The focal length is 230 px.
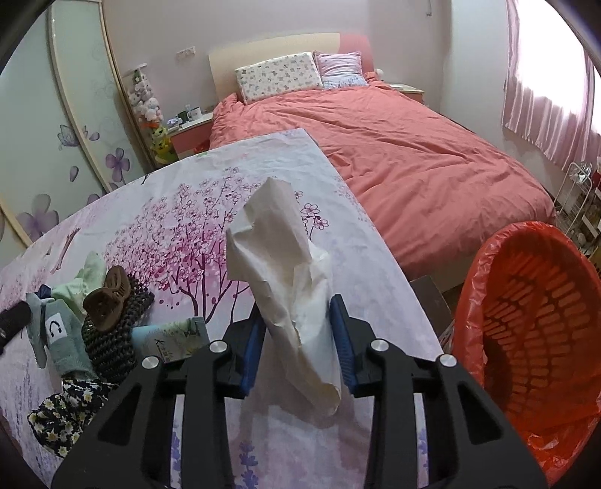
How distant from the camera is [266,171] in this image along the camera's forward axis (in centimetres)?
25.1

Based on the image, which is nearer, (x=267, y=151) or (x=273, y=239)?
(x=273, y=239)

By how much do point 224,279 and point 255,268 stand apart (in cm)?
7.5

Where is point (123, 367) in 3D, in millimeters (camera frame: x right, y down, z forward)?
(-101, 70, 89)

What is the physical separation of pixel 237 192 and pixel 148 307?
5.64 inches

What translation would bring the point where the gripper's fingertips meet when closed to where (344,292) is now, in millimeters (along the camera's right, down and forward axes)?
(26, -8, 10)

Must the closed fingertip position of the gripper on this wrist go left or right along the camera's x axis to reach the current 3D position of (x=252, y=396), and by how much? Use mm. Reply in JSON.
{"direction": "left", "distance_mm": 27}

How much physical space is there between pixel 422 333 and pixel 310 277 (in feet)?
0.246

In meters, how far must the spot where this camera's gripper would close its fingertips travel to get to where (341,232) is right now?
0.070

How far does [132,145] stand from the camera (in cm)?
154.8

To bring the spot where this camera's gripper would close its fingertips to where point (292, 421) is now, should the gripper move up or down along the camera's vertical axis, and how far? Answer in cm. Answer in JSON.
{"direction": "down", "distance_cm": 5.2}

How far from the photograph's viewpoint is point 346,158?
74.5cm

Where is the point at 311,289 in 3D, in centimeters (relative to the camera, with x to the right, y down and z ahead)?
(0.5, 1.9, 10.2)

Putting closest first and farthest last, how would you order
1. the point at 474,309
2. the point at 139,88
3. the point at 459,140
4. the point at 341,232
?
1. the point at 474,309
2. the point at 341,232
3. the point at 459,140
4. the point at 139,88

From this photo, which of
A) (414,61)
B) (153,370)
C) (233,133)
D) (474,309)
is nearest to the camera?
(153,370)

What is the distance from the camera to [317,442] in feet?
0.272

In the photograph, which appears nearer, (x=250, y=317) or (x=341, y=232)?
(x=250, y=317)

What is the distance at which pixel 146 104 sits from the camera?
1.360 metres

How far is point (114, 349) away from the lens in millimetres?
93

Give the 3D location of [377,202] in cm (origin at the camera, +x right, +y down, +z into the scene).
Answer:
(19.5, -10.8, 56.1)

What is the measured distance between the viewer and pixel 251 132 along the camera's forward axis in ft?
3.453

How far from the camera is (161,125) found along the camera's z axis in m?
1.576

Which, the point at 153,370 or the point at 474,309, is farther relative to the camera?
the point at 474,309

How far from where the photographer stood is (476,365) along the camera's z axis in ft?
0.316

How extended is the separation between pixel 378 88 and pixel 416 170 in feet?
4.548

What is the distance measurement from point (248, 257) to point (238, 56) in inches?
83.21

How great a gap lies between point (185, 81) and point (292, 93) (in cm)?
99.5
